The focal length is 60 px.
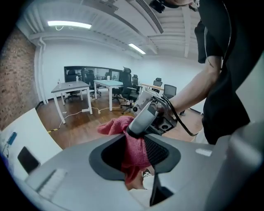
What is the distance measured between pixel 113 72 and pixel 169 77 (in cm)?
340.4

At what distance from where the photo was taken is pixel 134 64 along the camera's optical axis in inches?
164.21

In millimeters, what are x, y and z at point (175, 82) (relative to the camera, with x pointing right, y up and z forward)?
(2332, 1157, 2937)

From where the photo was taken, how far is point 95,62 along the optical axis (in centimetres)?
258.6

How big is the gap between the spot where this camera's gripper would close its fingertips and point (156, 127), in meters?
0.074

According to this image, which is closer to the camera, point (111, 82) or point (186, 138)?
point (186, 138)

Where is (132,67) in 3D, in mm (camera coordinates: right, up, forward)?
(12, 2657, 4293)

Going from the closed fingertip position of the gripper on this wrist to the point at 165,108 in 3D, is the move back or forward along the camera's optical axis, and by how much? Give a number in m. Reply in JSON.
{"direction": "forward", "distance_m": 0.037}

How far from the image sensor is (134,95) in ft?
5.226

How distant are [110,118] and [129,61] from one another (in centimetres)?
412.4

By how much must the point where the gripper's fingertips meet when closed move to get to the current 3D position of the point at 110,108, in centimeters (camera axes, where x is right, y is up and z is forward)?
(-65.4, -8.9, 165.4)

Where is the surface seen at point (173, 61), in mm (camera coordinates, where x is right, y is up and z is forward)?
(2251, 2298, 2687)

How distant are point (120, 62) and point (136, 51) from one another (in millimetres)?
1198

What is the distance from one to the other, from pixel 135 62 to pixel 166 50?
2248 millimetres

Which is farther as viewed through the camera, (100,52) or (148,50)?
(148,50)

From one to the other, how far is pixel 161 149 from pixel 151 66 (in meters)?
4.357

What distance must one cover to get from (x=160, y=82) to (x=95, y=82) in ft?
9.731

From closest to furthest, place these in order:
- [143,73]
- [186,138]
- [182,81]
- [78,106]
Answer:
[186,138] → [78,106] → [182,81] → [143,73]

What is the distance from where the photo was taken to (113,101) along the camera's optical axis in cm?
242.4

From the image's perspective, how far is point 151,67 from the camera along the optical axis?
11.592 ft

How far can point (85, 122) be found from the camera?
1.178 metres

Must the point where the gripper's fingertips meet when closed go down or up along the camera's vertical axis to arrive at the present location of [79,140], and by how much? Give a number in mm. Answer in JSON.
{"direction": "down", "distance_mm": 580}

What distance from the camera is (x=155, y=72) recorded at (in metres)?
3.469

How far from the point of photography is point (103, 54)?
2.635 m

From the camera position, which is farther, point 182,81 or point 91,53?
point 182,81

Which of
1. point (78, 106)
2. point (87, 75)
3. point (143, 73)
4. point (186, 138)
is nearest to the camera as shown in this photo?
point (186, 138)

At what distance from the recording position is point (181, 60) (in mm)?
2407
